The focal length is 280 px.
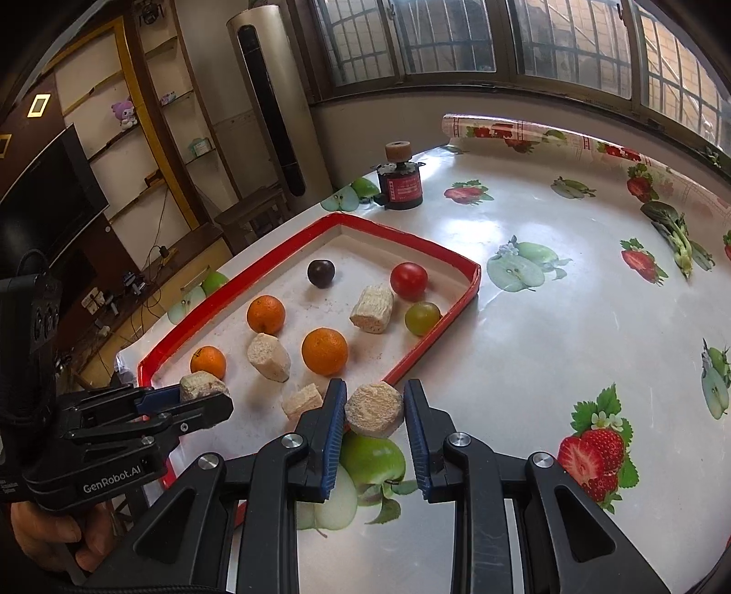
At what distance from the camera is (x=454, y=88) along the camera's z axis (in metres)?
1.00

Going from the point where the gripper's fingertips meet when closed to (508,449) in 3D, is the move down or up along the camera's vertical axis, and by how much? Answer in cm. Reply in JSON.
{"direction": "down", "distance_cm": 4.9}

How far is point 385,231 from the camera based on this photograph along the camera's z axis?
287 mm

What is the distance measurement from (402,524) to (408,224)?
0.32 metres

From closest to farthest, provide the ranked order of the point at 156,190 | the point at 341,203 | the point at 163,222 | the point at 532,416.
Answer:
the point at 532,416, the point at 341,203, the point at 156,190, the point at 163,222

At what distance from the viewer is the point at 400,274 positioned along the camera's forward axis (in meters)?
0.23

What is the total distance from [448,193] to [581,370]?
12.27 inches

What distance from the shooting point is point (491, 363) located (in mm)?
194

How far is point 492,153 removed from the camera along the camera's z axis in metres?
0.47

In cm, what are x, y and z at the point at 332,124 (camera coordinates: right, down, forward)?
(-28.7, -135.7, 166.8)

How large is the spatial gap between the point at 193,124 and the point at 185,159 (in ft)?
0.84

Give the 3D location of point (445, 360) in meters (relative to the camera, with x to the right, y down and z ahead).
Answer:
(0.054, 0.034, 0.204)

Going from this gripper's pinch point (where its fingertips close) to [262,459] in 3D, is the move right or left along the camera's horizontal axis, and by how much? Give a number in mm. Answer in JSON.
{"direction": "left", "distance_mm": 33}

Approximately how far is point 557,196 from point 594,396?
330 millimetres

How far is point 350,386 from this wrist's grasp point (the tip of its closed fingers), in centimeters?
7.8

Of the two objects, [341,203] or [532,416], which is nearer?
[532,416]

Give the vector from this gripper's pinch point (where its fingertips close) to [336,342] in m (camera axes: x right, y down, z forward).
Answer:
(-0.027, -0.017, 0.069)

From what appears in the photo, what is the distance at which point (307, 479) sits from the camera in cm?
6.8

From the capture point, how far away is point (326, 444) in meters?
0.08

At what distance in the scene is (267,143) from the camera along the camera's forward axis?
1584mm

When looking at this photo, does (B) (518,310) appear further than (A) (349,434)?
Yes

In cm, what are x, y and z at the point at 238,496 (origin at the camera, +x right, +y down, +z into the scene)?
(-4.1, 5.5, 6.5)

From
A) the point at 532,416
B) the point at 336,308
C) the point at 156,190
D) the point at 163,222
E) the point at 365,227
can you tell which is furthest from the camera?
the point at 163,222

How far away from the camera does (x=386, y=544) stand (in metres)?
0.12

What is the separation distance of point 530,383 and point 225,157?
84.70 inches

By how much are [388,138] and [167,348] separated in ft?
5.64

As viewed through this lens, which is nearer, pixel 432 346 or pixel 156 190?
pixel 432 346
